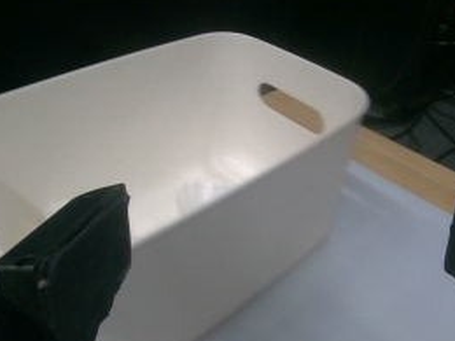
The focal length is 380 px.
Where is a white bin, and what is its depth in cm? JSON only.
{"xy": [156, 121], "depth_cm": 36.8}
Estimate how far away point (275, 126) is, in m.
0.37
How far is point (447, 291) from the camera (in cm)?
32.2
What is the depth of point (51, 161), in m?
0.32
